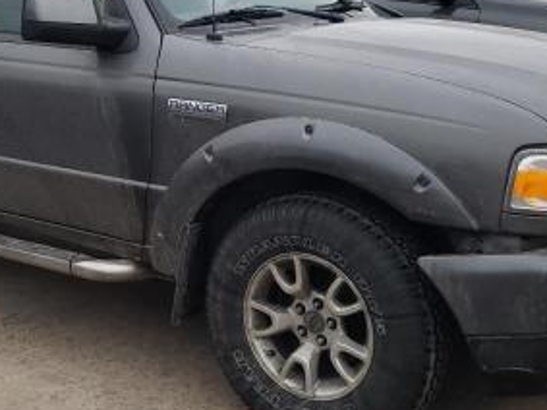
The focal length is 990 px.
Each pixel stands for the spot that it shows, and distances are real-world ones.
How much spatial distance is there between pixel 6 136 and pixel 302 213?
1427 millimetres

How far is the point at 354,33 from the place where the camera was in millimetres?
3664

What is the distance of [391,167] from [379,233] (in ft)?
0.71

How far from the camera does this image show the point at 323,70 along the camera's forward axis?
10.7ft

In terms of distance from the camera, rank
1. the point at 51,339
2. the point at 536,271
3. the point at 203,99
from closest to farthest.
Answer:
the point at 536,271, the point at 203,99, the point at 51,339

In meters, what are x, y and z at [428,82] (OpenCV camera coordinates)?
(0.48, -0.38, 3.11)

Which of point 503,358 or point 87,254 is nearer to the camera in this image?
point 503,358

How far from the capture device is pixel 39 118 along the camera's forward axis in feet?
12.5

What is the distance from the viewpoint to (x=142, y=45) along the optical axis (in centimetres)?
358

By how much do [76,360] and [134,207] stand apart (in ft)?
2.55

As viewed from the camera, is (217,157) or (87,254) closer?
(217,157)

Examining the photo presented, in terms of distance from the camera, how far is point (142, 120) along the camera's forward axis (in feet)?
11.7

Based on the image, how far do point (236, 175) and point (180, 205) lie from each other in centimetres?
27

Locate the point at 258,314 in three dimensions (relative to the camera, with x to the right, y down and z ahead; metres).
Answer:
(-0.05, 0.37, 3.40)

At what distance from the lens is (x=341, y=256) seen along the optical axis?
311 centimetres

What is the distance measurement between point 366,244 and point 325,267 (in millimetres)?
213

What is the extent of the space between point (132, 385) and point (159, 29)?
4.49ft

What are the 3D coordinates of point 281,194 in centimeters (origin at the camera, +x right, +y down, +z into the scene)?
(2, -4, 338)

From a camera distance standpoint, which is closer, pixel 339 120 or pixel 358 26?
pixel 339 120

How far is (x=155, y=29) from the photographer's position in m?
3.59

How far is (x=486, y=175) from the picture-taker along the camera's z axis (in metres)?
2.90

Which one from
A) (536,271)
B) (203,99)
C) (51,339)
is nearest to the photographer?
(536,271)

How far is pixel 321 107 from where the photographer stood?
3.19 meters
